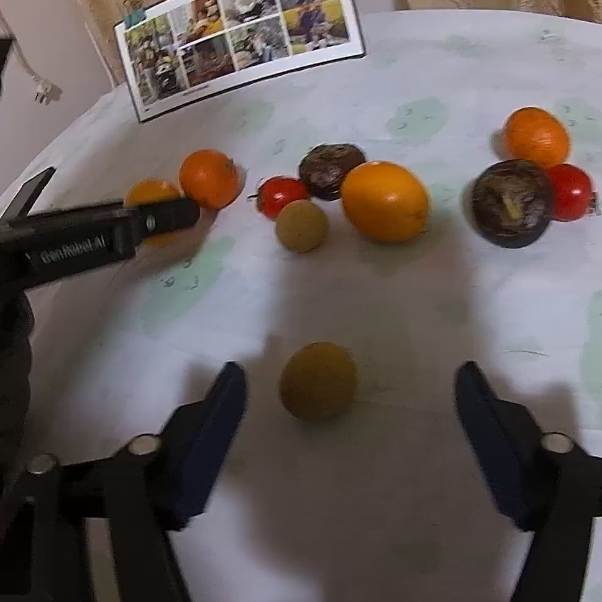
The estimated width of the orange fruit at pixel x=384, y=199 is 39 millimeters.
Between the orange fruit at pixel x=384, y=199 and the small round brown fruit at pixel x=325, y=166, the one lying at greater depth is the small round brown fruit.
